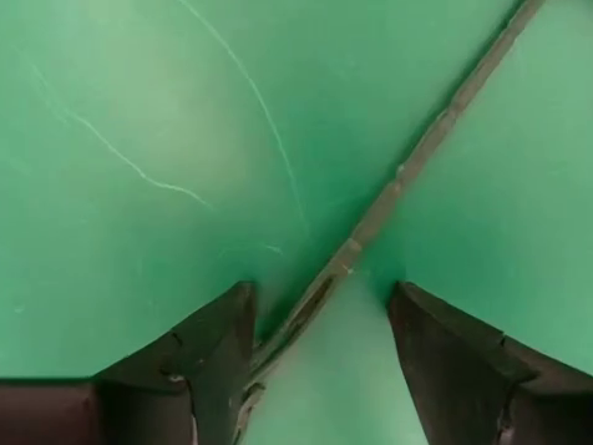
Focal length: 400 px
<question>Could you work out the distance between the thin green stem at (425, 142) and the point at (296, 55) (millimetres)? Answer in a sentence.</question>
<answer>It's about 38 mm.</answer>
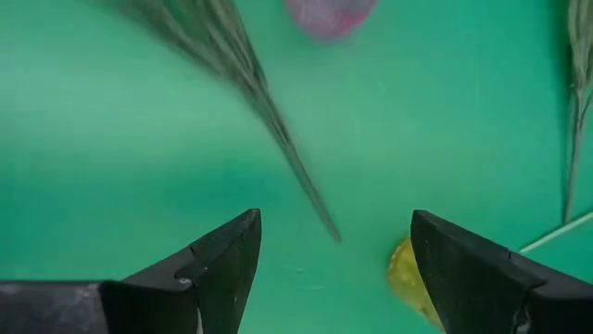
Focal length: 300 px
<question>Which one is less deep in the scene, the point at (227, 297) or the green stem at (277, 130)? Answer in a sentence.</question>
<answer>That's the point at (227, 297).</answer>
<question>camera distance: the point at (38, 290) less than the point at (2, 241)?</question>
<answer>yes</answer>
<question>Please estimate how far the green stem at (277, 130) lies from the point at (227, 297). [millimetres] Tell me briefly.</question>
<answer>About 162 mm.</answer>
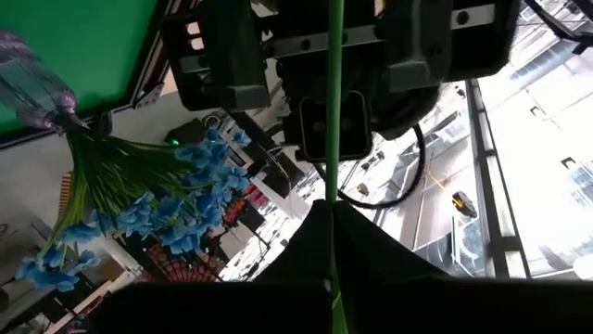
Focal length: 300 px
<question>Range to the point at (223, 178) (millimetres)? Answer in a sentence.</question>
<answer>I'd say 344 mm.</answer>
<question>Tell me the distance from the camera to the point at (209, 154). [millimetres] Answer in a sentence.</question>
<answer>I'd say 332 mm.</answer>
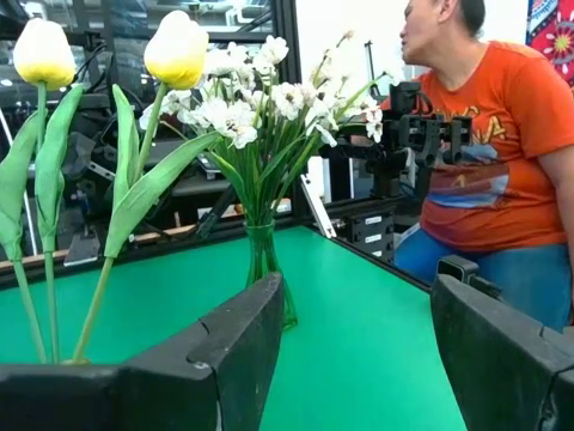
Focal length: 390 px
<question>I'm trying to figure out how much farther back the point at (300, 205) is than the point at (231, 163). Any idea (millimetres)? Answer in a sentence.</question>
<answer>My estimate is 430 mm.</answer>
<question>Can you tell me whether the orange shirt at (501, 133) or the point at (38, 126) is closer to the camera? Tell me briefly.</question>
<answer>The point at (38, 126).</answer>
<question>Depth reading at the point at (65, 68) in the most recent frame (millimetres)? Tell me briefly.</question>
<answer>Depth: 291 mm.</answer>
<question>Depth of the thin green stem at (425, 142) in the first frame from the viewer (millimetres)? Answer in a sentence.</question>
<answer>I'd estimate 100 mm.</answer>
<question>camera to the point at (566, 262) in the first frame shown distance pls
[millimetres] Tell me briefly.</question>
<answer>Around 114 mm.</answer>
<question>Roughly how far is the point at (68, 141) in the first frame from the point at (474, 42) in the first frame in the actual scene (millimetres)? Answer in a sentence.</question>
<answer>The distance is about 103 mm.</answer>
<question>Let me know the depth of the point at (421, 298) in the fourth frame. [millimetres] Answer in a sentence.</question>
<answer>It's 498 mm away.</answer>
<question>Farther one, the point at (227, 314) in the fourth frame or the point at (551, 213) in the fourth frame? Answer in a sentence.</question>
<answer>The more distant is the point at (551, 213) in the fourth frame.</answer>
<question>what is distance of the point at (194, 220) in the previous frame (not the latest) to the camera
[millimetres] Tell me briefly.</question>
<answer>335 mm, roughly.</answer>
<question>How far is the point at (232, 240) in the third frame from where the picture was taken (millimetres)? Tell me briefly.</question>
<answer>Around 4483 mm.</answer>
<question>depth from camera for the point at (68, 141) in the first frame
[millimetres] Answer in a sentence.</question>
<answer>I'd say 100 mm.</answer>
